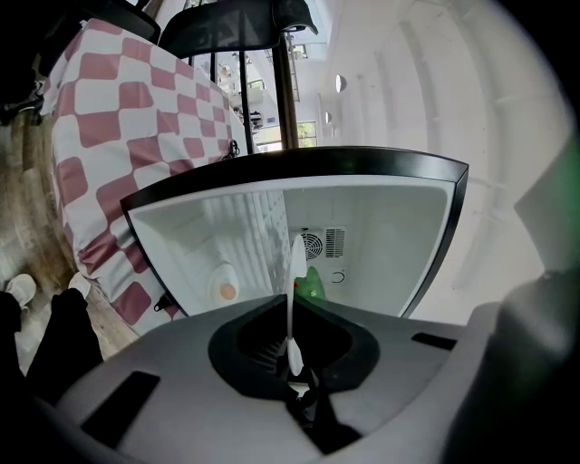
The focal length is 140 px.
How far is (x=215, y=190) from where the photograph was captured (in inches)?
4.13

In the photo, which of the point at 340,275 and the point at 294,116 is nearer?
the point at 340,275

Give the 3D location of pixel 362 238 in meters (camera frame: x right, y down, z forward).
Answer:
(0.167, 0.019, 0.290)

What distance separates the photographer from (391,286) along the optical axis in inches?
7.01

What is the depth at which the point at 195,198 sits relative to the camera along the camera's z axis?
110mm

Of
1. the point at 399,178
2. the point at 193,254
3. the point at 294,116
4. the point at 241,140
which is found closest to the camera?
the point at 399,178

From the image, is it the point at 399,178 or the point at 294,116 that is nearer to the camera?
the point at 399,178

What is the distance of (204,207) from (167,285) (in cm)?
20.0

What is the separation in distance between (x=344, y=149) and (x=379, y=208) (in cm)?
17.7

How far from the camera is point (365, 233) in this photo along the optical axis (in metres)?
0.275

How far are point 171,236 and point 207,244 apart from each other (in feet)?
0.352

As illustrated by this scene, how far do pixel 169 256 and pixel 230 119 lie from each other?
62.5 centimetres

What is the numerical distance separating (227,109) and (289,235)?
62.5 centimetres

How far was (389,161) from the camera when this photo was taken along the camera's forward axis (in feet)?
0.261

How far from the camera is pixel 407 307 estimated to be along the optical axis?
0.146m

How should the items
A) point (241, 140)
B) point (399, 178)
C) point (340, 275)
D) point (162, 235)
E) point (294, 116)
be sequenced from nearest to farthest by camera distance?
point (399, 178), point (162, 235), point (340, 275), point (294, 116), point (241, 140)

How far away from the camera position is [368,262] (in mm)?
264

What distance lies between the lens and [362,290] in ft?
0.938

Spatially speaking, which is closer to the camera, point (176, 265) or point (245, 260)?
point (176, 265)

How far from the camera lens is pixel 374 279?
9.22 inches

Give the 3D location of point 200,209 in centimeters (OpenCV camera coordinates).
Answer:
(-21.7, -5.1, 30.0)

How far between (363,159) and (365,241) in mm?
237

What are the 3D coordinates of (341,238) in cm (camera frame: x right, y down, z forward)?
(13.1, 2.1, 33.3)
